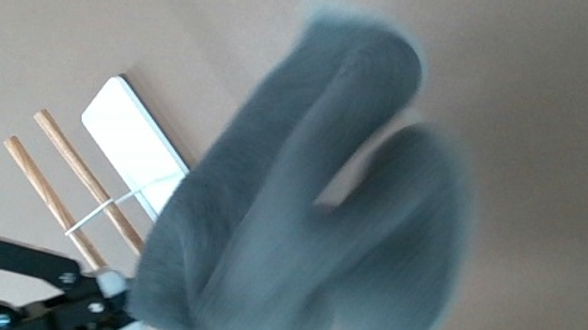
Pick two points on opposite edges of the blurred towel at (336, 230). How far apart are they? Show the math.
Physical span: about 10.5 cm
Edges: (218, 136), (441, 314)
Apparent span = sqrt((441 - 218)^2 + (314 - 136)^2) = 285 px
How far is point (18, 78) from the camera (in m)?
0.764
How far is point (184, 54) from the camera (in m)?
0.579
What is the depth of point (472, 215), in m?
0.467
